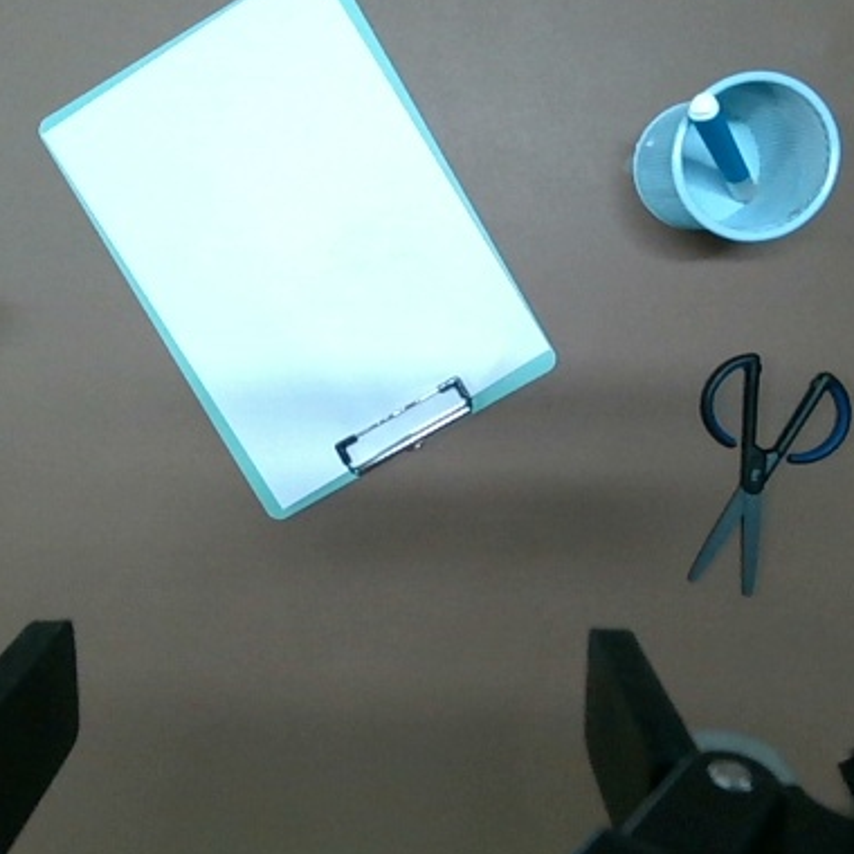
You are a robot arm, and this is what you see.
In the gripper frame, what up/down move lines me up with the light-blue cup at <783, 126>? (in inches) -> The up/down move of the end effector in its own frame that lines it up with the light-blue cup at <783, 126> is 5.5 inches up.
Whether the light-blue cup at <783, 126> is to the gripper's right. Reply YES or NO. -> YES.
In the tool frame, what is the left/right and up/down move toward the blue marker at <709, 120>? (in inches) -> Aligning the claw with the blue marker at <709, 120> in the gripper frame takes 7.0 inches to the right and 5.4 inches up.
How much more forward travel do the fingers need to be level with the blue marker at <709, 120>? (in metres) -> 0.307 metres or so.
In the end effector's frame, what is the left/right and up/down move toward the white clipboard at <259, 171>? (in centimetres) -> The gripper should go 7.4 centimetres to the left and 11.6 centimetres up.
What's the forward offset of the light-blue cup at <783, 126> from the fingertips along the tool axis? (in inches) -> 13.9 inches ahead.
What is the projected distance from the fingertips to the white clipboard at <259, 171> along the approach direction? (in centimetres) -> Approx. 42.1 centimetres.
